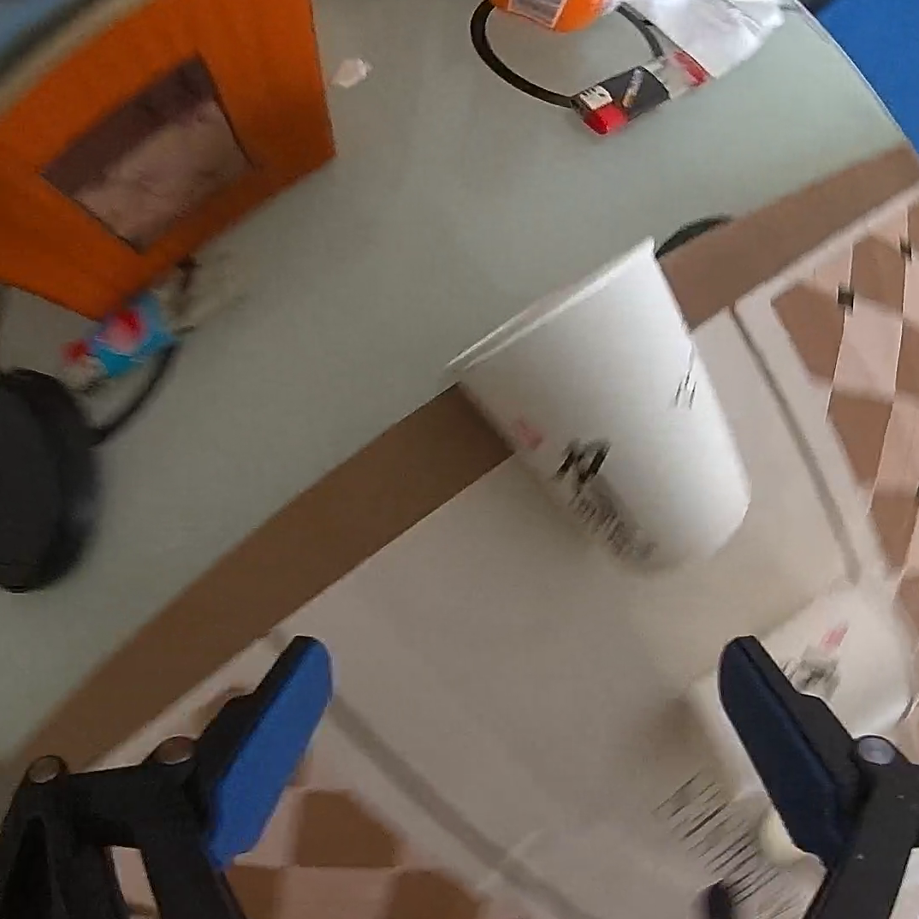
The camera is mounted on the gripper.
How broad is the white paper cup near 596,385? 5.7 cm
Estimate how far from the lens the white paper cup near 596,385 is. 13.1 cm
